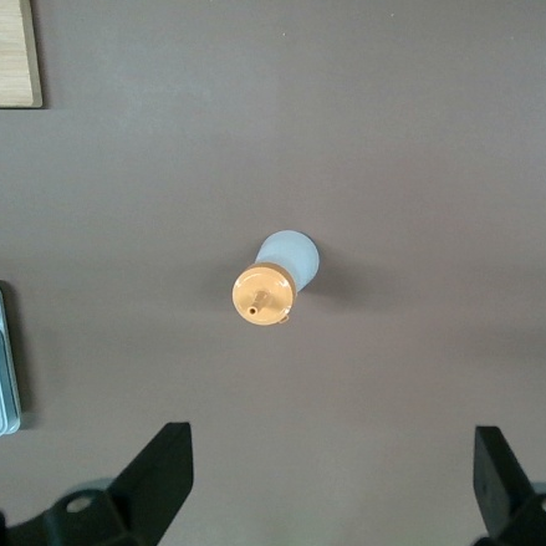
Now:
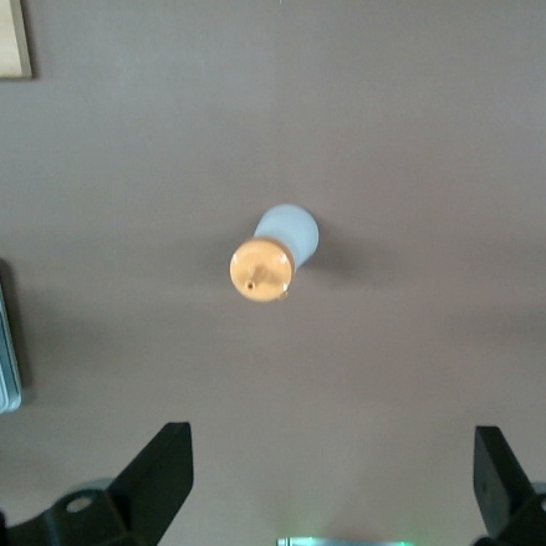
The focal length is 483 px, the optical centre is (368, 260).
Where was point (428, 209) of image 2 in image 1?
[427, 235]
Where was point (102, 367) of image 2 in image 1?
[102, 390]
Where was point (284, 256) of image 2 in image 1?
[285, 281]
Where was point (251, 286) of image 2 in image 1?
[253, 311]
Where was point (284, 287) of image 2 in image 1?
[285, 312]
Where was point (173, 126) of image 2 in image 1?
[178, 153]
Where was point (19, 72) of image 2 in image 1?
[30, 102]
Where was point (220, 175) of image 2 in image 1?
[223, 201]
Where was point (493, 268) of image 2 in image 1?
[490, 292]
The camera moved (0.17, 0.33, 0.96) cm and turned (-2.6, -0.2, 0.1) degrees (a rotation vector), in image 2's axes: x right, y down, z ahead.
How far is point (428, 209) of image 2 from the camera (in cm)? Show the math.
Match in image 1: (427, 235)
Lens distortion: small
Without the rotation = (427, 235) rotated by (2.6, 0.2, -0.1) degrees = (429, 213)
Shift in y = 213 - 209 = 4 px, too small to triangulate
Depth by eye ≈ 54.5 cm
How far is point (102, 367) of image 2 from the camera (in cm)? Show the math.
Match in image 1: (102, 390)
Lens distortion: small
Without the rotation = (102, 390) rotated by (2.6, 0.2, -0.1) degrees = (107, 367)
Shift in x = 107 - 102 = 5 px, too small to triangulate
Depth by eye ≈ 61.3 cm
